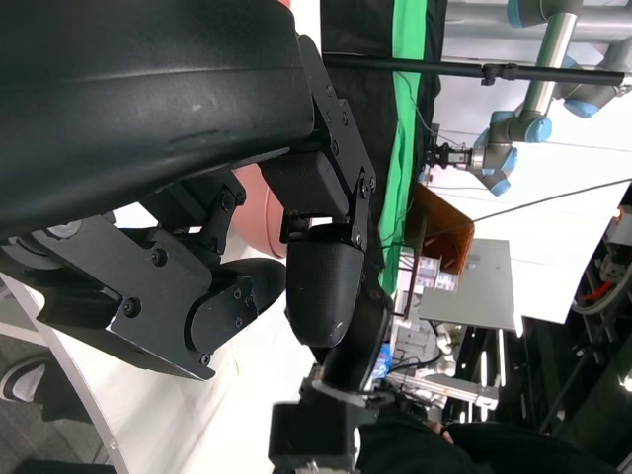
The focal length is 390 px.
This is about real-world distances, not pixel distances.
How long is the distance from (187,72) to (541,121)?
1321 millimetres

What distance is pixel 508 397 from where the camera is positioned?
464.2 centimetres

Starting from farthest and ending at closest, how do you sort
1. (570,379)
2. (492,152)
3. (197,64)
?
(570,379) > (492,152) > (197,64)

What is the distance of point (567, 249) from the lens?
2239 millimetres

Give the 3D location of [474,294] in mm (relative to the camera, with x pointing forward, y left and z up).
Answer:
(1590, -624, -236)

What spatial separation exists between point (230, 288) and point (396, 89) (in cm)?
90.5

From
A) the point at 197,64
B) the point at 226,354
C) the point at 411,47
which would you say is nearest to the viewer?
the point at 197,64

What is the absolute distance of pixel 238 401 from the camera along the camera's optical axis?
1.690 ft

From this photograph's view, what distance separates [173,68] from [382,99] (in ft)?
3.018

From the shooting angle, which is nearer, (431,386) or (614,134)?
(614,134)

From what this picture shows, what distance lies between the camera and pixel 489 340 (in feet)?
14.882

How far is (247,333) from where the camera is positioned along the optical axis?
508 millimetres

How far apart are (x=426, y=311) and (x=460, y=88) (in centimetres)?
110.5

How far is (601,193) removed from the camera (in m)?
2.001

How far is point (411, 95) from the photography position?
99.3 cm

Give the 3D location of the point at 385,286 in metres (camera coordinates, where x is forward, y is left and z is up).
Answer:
(1.260, -0.207, -0.160)

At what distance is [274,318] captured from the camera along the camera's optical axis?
59.9cm

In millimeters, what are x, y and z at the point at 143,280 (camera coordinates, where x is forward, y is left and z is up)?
(85, 39, -10)

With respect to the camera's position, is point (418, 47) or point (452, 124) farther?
point (452, 124)

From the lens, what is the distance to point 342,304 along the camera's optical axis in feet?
0.392

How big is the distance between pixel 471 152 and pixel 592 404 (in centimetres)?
329.5

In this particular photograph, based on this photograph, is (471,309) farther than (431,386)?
No

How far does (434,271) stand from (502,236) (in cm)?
138.5
